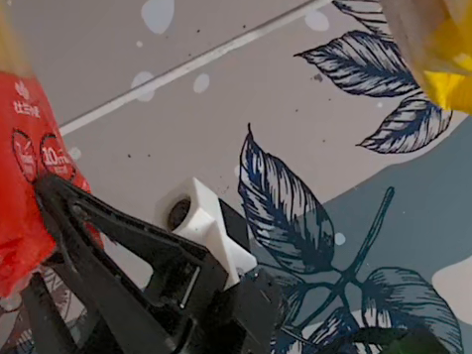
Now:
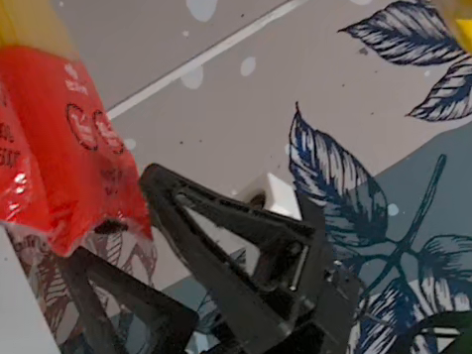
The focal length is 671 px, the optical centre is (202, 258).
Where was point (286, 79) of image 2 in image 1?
[239, 101]
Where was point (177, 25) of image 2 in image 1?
[132, 35]
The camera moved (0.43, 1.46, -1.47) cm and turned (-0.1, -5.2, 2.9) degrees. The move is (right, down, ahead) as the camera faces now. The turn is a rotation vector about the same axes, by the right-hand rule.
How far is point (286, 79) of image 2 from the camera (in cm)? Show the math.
Same point in image 1: (239, 101)
Lens distortion: small, but non-square pixels can throw off triangulation
Depth ≈ 58.3 cm
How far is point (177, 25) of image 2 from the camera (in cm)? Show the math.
Same point in image 1: (132, 35)
Lens distortion: small, but non-square pixels can throw off triangulation
Depth ≈ 60.5 cm
